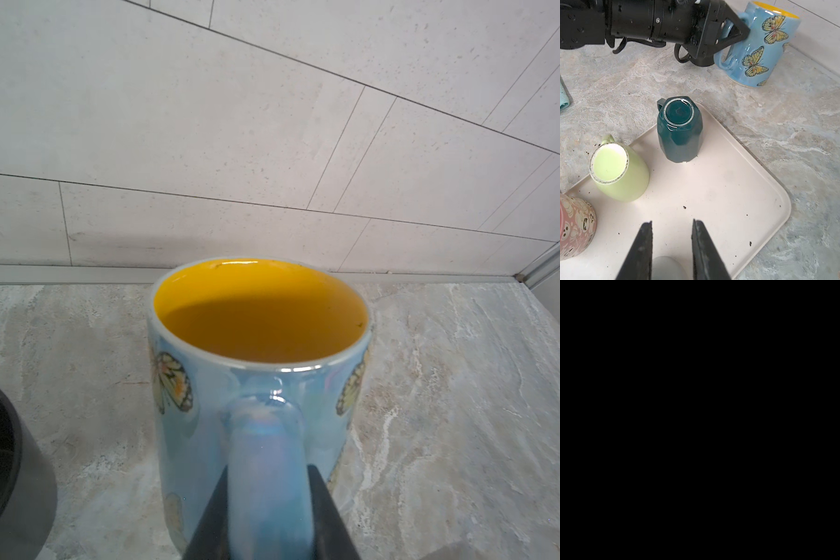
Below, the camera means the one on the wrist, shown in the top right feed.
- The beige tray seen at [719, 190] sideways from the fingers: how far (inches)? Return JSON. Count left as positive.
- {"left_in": -3.5}
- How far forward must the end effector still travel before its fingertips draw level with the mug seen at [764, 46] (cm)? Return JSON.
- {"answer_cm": 25.0}
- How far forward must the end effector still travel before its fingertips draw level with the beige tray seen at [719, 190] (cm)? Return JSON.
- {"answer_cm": 19.7}
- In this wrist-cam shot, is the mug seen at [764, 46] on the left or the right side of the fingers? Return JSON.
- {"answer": "right"}
